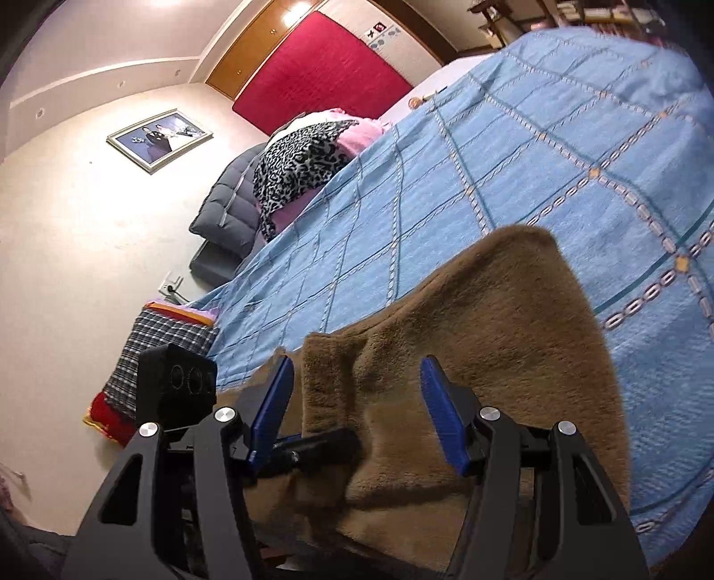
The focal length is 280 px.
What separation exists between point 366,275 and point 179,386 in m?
0.307

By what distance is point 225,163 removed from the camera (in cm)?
232.7

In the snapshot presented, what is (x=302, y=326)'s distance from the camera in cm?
47.9

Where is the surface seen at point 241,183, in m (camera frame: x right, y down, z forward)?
(-0.889, -0.857, 1.908)

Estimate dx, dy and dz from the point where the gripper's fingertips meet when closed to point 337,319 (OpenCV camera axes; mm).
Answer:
(-26, 4, 276)

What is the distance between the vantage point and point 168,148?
1.781 m

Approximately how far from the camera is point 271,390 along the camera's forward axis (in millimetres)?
86

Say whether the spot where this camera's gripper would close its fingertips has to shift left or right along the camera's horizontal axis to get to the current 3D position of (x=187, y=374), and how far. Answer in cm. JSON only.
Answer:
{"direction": "left", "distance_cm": 13.5}

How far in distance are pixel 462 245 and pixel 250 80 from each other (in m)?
4.056

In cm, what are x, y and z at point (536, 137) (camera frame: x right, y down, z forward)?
(24.5, -20.8, 26.4)

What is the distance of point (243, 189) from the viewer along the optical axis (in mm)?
1887

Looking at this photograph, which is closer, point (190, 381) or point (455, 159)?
point (190, 381)

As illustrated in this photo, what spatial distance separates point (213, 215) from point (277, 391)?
1744 millimetres

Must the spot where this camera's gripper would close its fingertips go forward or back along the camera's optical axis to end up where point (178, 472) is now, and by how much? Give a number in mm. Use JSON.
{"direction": "back", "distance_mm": 75}

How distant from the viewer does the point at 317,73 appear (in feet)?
8.716

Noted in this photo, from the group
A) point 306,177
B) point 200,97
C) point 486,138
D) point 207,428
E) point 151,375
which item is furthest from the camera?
point 200,97

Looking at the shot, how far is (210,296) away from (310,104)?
3072 mm

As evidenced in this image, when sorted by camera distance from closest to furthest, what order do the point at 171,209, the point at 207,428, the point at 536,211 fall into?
the point at 207,428 → the point at 536,211 → the point at 171,209

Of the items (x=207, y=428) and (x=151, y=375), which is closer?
(x=207, y=428)

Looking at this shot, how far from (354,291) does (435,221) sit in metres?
0.157

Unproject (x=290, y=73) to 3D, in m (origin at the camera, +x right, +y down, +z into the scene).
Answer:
(-0.832, -2.848, 2.656)

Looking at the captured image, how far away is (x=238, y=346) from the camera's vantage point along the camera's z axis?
2.277 feet

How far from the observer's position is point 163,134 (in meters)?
1.788

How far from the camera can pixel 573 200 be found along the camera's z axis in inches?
7.00

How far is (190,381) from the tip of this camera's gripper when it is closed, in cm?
14.9

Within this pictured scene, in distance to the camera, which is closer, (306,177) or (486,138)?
(486,138)

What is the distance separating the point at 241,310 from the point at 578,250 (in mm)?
848
